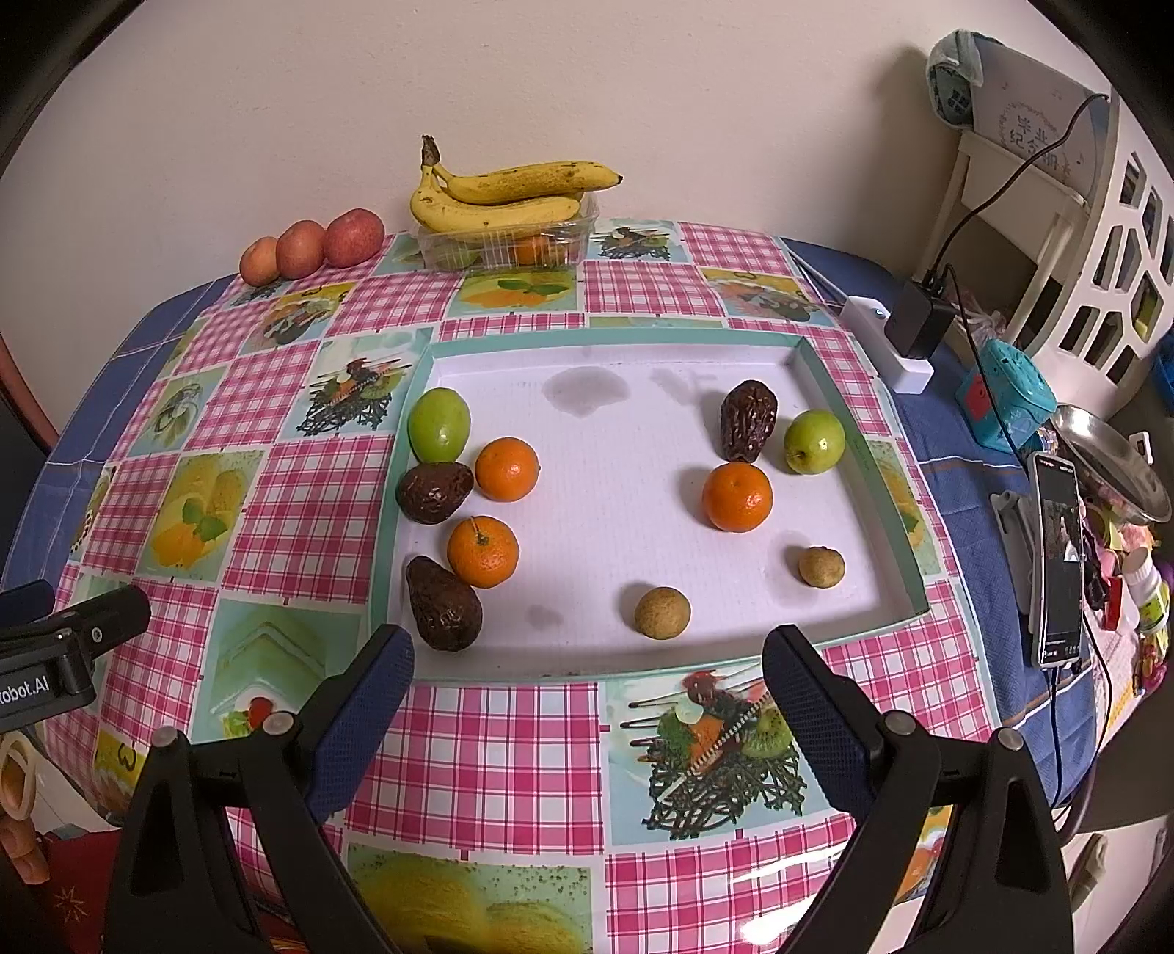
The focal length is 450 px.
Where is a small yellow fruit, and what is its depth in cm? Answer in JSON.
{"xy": [662, 610], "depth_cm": 20.2}
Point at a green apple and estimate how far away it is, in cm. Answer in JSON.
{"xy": [813, 442], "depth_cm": 24.3}
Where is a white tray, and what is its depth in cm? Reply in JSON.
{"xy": [617, 412], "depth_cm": 29.3}
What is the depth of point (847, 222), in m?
0.456
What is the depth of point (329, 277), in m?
0.433
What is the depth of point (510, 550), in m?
0.215
